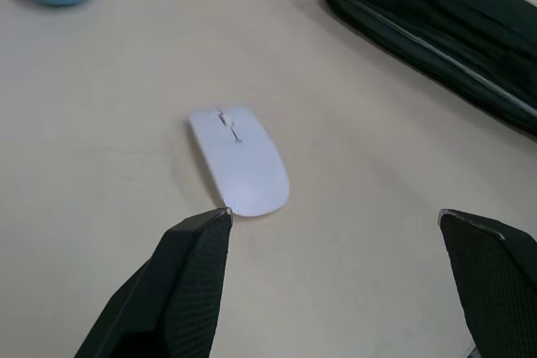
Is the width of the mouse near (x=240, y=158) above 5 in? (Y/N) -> N
